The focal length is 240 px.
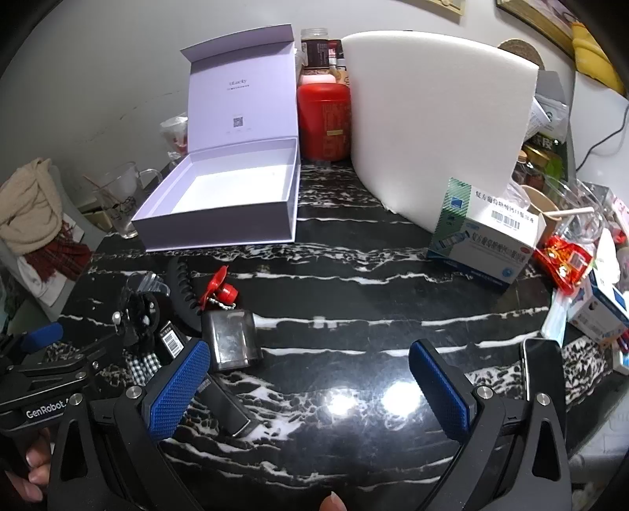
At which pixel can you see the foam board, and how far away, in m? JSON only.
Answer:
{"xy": [440, 118], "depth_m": 0.188}

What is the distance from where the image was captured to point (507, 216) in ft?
0.602

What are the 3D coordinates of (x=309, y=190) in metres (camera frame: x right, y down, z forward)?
(-0.002, -0.123, 0.372)

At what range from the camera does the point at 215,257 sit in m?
0.285

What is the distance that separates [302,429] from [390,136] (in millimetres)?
333

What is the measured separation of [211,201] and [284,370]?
0.300 metres

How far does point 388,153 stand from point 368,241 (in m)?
0.126

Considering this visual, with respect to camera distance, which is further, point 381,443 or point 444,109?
point 444,109

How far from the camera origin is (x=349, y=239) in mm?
290

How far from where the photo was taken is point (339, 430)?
15.4cm

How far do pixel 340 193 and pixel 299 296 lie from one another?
198 mm

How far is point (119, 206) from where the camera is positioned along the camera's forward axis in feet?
0.914

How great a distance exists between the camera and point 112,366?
184 mm

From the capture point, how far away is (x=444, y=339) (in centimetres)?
19.6

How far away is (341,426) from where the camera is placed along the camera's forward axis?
0.512 ft

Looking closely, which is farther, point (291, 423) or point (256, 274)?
point (256, 274)

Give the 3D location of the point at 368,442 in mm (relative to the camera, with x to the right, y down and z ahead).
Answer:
(44, 132, 145)

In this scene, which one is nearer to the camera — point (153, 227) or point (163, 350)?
point (163, 350)
